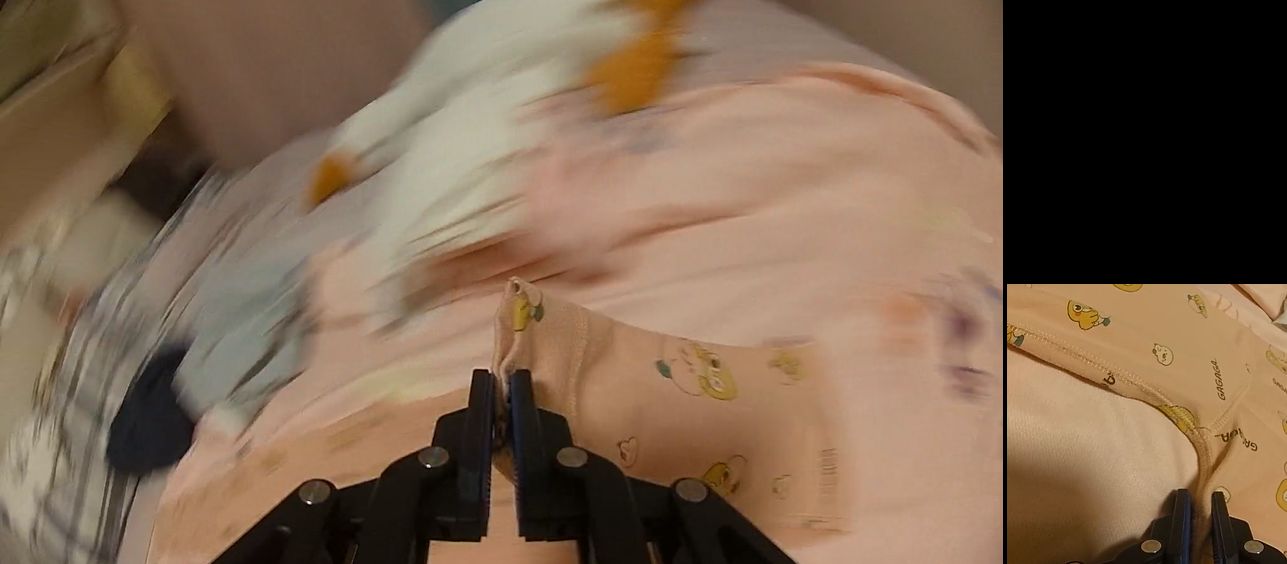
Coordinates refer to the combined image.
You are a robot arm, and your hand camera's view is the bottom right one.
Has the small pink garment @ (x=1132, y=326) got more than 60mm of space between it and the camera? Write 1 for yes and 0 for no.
1
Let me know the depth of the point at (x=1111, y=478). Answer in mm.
Somewhere near 94mm.
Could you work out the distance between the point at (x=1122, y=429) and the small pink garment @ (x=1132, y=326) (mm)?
Best guess: 66mm.
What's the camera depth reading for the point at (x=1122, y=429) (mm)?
107mm.
